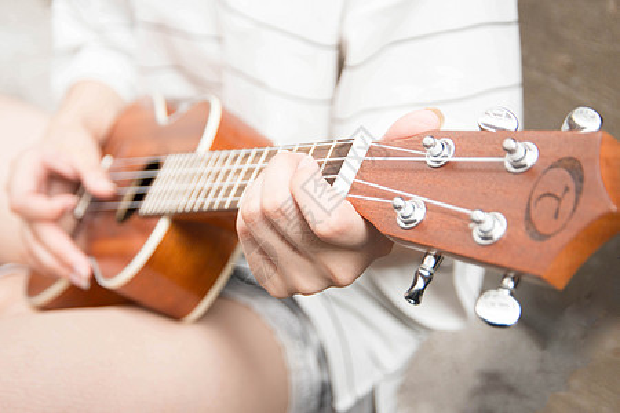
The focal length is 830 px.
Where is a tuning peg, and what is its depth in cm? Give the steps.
Location: (500, 303)
Edge pixels: (489, 324), (515, 276)
Size in the image = sqrt((515 - 489)^2 + (324 - 276)^2) = 55 px
True size: about 2.0 cm
Depth = focal length * true size / size in the image = 830 * 2.0 / 55 = 30.2 cm
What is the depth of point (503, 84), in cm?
42.8
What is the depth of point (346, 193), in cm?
36.3
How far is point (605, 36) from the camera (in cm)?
39.2
